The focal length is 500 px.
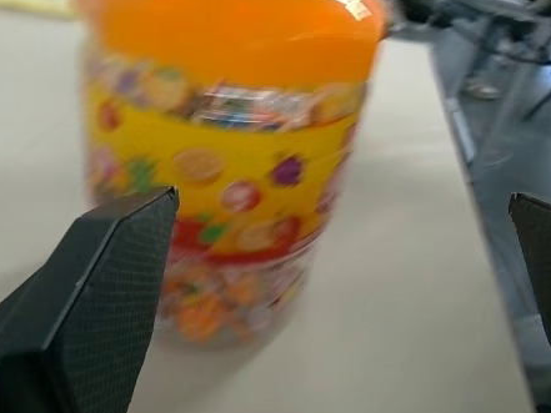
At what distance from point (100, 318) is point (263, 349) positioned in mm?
222

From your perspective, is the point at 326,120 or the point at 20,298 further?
the point at 326,120

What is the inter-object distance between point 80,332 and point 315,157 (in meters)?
0.123

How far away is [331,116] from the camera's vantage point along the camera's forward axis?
0.167m

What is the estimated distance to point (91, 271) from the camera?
65 mm

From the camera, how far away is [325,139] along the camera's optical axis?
17.2cm

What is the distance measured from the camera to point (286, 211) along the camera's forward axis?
0.186m

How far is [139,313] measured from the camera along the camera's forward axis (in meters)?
0.079

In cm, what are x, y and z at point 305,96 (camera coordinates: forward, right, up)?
(15.7, 1.0, 3.6)

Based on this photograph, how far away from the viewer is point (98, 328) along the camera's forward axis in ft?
0.216

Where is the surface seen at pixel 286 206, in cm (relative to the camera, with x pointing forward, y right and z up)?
(18.5, 0.4, 0.0)

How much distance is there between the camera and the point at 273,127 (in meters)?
0.160

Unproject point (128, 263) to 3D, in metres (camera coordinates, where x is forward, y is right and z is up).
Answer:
(0.075, -0.022, -0.008)

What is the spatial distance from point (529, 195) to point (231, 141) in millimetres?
94

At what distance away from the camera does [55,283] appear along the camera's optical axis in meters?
0.063

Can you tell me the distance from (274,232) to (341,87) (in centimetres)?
6.3

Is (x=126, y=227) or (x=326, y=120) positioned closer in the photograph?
(x=126, y=227)

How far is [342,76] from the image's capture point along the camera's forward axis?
0.159 m

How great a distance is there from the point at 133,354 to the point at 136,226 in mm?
19

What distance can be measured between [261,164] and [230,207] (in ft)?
0.068
